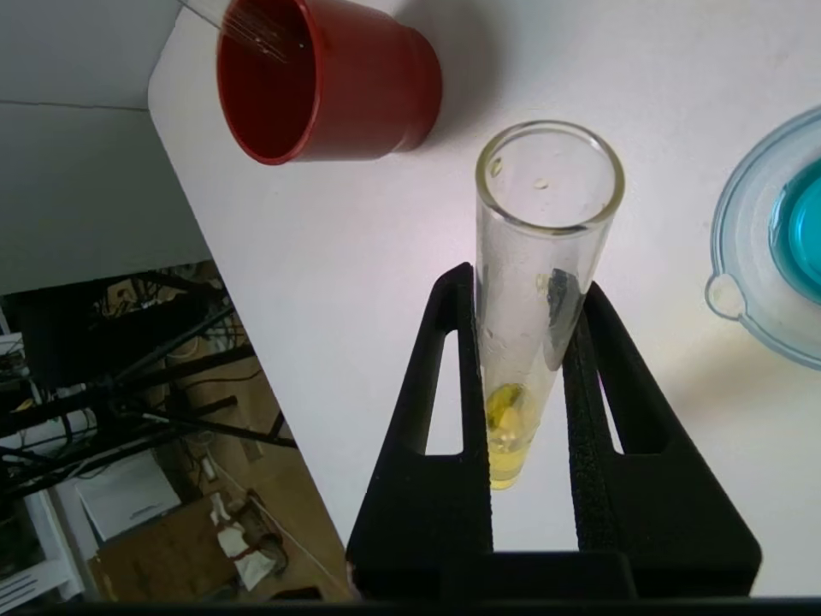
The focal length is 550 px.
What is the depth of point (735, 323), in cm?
24.1
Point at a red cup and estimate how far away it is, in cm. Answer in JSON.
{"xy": [341, 103], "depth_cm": 24.6}
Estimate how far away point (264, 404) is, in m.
2.05
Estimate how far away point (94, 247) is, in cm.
74.4
